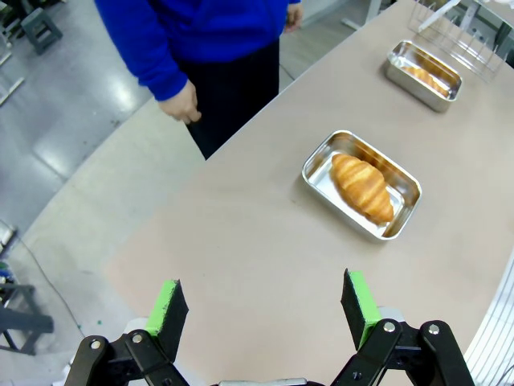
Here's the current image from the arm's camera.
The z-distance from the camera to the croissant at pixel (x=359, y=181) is 457 millimeters.
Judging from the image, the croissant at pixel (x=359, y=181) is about 148 millimeters long.
